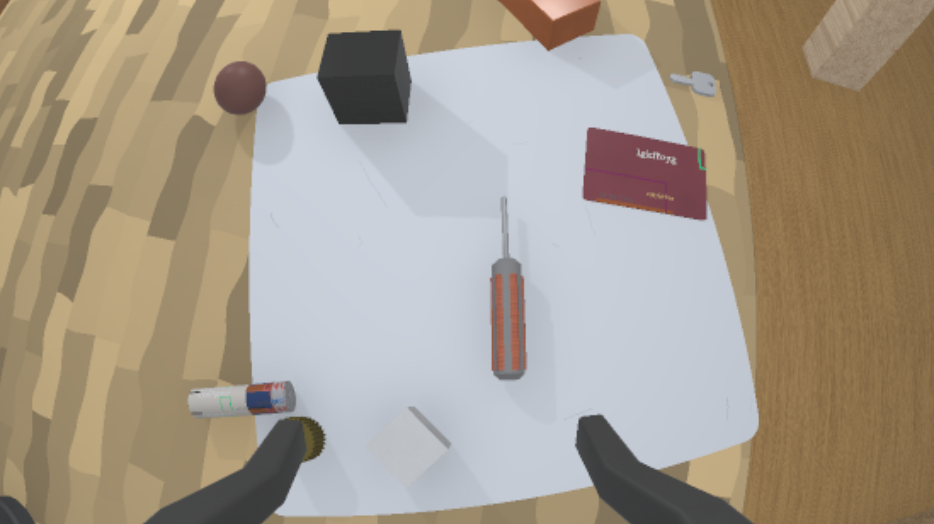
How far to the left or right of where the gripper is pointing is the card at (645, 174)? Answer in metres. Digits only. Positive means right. +0.135
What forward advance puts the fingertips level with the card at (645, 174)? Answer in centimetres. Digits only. 18.4
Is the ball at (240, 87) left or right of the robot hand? left
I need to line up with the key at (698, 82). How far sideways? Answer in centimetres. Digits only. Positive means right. +19.4
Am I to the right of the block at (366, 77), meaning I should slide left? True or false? True
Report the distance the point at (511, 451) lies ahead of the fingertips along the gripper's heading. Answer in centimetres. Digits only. 11.4
